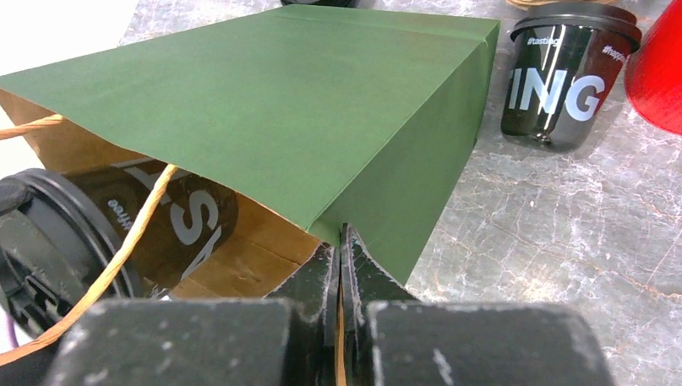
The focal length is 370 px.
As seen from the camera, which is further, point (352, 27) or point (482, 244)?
point (482, 244)

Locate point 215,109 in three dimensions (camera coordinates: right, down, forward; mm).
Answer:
(-60, -40, 177)

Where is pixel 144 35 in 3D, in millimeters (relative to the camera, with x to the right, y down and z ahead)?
(-303, -245, 565)

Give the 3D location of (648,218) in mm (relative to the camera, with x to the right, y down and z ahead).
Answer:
(255, 21, 297)

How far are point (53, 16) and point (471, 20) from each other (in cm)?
63.3

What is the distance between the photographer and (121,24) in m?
0.588

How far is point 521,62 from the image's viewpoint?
287 millimetres

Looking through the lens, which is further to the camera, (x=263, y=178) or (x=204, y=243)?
(x=204, y=243)

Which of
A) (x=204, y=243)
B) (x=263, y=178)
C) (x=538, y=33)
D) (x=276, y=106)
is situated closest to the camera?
(x=263, y=178)

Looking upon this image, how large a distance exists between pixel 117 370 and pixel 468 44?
0.864ft

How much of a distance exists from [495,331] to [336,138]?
0.128m

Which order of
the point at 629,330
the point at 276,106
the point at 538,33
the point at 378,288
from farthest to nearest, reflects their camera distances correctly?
1. the point at 629,330
2. the point at 538,33
3. the point at 276,106
4. the point at 378,288

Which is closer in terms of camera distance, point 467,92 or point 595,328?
point 467,92

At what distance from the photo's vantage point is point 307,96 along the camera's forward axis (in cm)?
18.5

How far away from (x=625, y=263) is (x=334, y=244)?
0.302 meters

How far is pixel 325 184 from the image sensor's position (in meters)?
0.131

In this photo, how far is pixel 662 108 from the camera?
0.905 feet

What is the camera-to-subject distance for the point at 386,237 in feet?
0.605

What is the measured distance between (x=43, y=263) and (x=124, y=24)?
1.879ft

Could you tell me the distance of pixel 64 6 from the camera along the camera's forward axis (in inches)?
22.54

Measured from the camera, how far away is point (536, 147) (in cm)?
29.5

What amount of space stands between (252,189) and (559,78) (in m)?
0.252

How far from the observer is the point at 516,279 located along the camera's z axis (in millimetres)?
334
